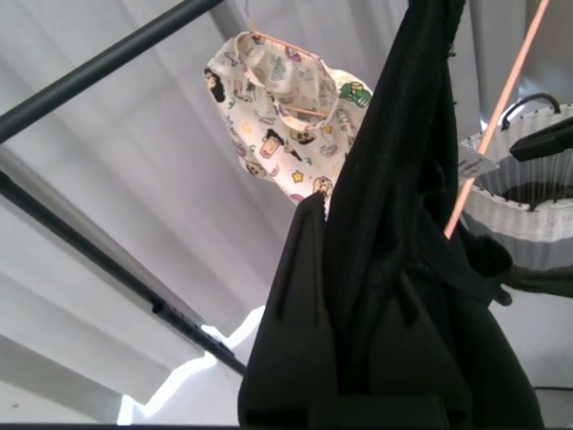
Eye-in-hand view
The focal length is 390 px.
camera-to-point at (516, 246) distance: 101.4 cm.
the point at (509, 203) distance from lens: 90.5 cm.
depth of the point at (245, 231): 130.5 cm.
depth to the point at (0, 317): 100.1 cm.
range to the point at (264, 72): 62.5 cm.
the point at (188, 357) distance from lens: 143.0 cm.
